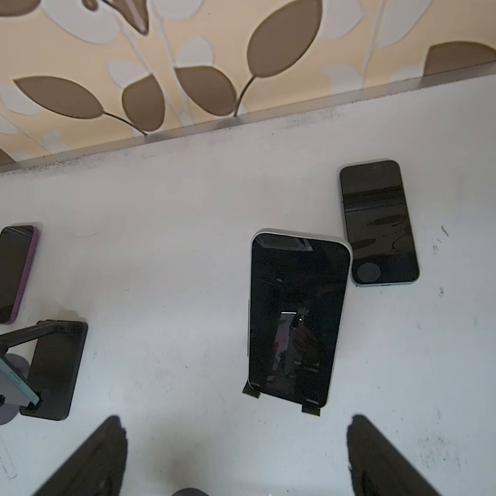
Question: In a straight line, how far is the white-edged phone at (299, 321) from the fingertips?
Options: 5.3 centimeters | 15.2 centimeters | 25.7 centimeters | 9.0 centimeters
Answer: 15.2 centimeters

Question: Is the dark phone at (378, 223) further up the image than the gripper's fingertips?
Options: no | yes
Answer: yes

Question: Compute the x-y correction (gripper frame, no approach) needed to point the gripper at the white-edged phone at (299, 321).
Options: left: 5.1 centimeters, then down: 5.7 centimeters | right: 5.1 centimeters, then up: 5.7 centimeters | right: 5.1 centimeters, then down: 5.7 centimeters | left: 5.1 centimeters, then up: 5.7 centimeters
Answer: right: 5.1 centimeters, then down: 5.7 centimeters

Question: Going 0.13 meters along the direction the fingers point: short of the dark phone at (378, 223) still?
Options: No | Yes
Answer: Yes

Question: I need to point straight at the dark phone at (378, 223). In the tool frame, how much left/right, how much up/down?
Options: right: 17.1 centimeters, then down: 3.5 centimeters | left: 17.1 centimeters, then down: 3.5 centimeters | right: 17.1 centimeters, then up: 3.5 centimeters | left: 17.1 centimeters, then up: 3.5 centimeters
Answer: right: 17.1 centimeters, then down: 3.5 centimeters

